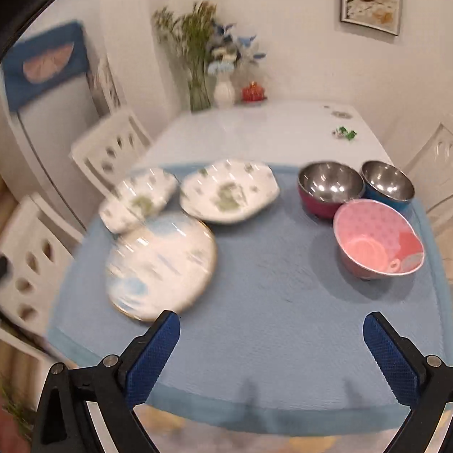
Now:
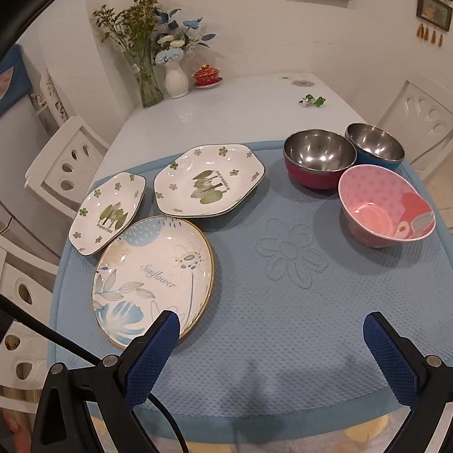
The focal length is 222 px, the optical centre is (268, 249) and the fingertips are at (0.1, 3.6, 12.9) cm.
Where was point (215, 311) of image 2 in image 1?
[208, 302]
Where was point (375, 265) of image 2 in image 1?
[359, 294]
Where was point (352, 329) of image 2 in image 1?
[321, 345]
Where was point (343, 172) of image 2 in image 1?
[347, 204]
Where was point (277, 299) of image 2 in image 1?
[262, 304]
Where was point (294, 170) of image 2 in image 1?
[304, 196]
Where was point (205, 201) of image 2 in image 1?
[222, 209]
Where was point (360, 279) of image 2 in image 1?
[341, 303]
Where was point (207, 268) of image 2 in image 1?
[210, 266]
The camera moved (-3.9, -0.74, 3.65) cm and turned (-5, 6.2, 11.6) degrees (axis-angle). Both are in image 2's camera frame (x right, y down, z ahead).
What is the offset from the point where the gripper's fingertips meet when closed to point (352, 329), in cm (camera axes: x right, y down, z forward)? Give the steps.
In image 1: (321, 345)
Lens distortion: significant, but it mostly cancels in the depth
Corrected for the turn = (321, 345) rotated by (5, -6.2, -11.6) degrees = (310, 312)
Shift in x = 310 − 352 = -42 px
Pixels from centre = 310 − 268 = 42 px
Depth = (focal length × move right − pixels from centre × move ahead) ÷ shift = (222 × (-3.9) − 42 × 3.65) ÷ (-42) = (-865.8 − 153.3) ÷ (-42) = -1019.1 ÷ (-42) = 24.3 cm
Right of the camera ≈ 10.2 cm
Down from the camera ≈ 9.6 cm
Offset = (right, down, depth) − fingertips = (10.2, 9.6, 24.3) − (0.1, 3.6, 12.9) = (10.1, 6.0, 11.4) cm
Between the fingers? no
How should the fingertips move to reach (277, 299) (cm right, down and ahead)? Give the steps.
In image 1: (262, 304)
Lens distortion: small
Corrected for the turn = (262, 304) rotated by (5, -6.2, -11.6) degrees = (247, 287)
Shift in x = 247 − 277 = -30 px
Pixels from centre = 247 − 268 = -21 px
Depth = (focal length × move right − pixels from centre × move ahead) ÷ shift = (222 × (-3.9) − (-21) × 3.65) ÷ (-30) = (-865.8 − (-76.65)) ÷ (-30) = -789.15 ÷ (-30) = 26.3 cm
Right of the camera = (x − centre x) × depth ÷ focal length = (277 − 268) × 26.3 ÷ 222 = 1.1 cm
Down from the camera = (y − centre y) × depth ÷ focal length = (299 − 249) × 26.3 ÷ 222 = 5.9 cm
Offset = (right, down, depth) − fingertips = (1.1, 5.9, 26.3) − (0.1, 3.6, 12.9) = (1.0, 2.3, 13.4) cm
Between the fingers? no
